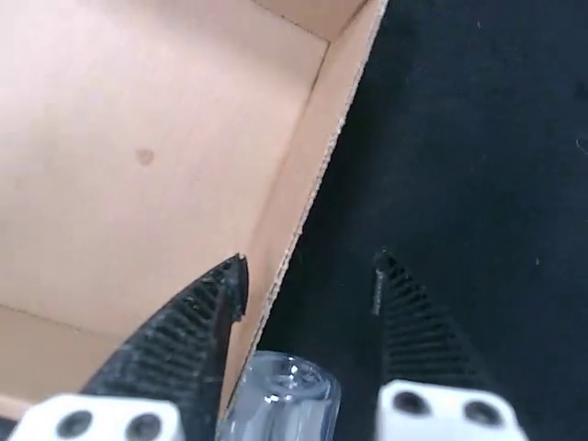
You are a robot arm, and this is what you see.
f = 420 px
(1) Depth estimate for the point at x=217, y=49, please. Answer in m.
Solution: 0.161
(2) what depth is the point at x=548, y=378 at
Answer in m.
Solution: 0.191
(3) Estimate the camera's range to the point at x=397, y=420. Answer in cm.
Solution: 7.4
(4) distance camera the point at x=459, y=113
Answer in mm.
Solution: 180
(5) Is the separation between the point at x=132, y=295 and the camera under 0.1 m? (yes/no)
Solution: No.
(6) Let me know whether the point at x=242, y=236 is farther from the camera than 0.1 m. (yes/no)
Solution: Yes.
